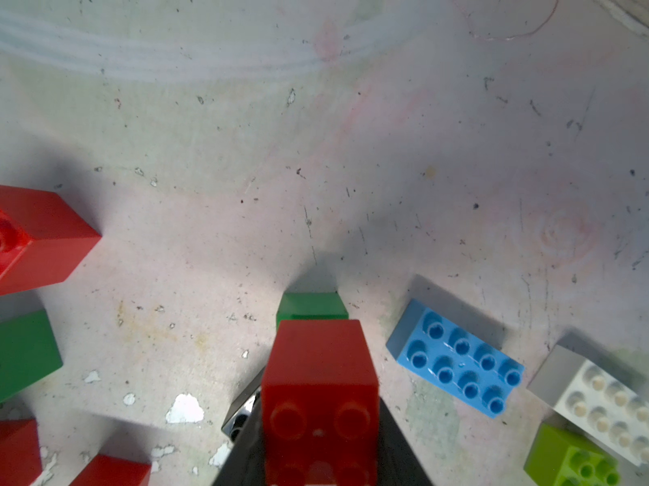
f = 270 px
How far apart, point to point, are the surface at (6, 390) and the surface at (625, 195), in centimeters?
34.1 centimeters
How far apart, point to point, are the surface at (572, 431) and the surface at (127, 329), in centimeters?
27.6 centimeters
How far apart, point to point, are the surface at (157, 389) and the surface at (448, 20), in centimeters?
25.6 centimeters
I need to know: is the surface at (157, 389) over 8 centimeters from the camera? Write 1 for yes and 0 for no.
1
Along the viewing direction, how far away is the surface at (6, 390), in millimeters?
118 millimeters from the camera.
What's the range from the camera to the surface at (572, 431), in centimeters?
Around 17.4 centimeters.
